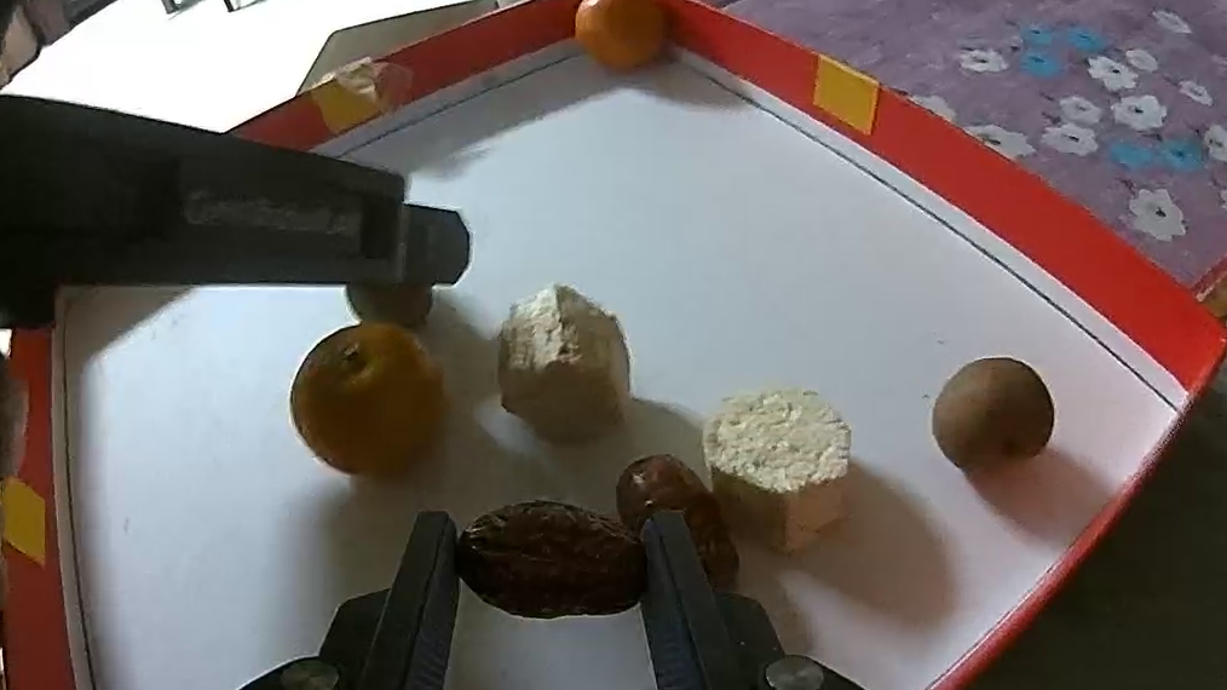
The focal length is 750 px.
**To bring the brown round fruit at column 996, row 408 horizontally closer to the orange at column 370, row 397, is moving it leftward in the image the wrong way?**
no

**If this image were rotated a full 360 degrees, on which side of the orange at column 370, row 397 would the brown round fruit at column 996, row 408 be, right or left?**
right

